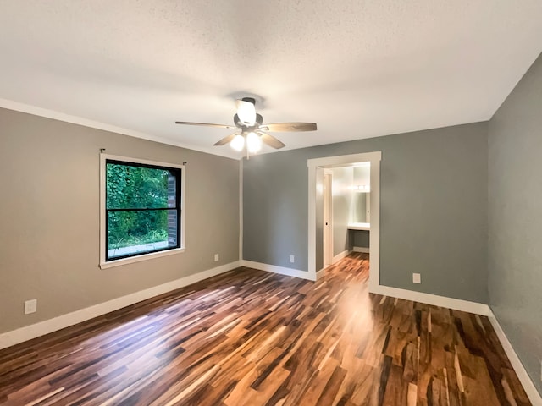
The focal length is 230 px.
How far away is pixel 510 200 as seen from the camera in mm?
2105

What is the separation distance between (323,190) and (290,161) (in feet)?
2.70

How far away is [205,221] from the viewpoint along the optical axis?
4215 millimetres

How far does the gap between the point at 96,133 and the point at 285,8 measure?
2.77m

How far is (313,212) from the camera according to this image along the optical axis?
4.10 metres

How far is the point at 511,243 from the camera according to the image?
6.74 feet

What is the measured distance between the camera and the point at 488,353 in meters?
2.11

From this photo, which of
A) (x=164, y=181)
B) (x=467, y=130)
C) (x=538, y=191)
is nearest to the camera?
(x=538, y=191)

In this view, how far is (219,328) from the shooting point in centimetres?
257

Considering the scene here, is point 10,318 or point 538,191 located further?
point 10,318

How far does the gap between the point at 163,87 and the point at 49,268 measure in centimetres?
229

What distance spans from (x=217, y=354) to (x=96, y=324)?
1.59 metres

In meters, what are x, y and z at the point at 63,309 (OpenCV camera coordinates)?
(-2.30, 1.19, 2.61)

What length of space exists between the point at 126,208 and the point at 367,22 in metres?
3.32

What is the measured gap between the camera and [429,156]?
123 inches

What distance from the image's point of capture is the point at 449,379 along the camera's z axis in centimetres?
183

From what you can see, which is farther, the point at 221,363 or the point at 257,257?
the point at 257,257

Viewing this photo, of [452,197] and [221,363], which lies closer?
[221,363]

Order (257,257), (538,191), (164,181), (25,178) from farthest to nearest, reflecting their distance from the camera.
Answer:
(257,257) → (164,181) → (25,178) → (538,191)

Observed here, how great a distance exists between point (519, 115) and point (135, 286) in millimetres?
4500

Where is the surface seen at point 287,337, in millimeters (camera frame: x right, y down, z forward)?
(170, 1378, 2412)

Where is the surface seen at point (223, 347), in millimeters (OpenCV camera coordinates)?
(-455, 1373, 2234)

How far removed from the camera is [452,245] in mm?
2994
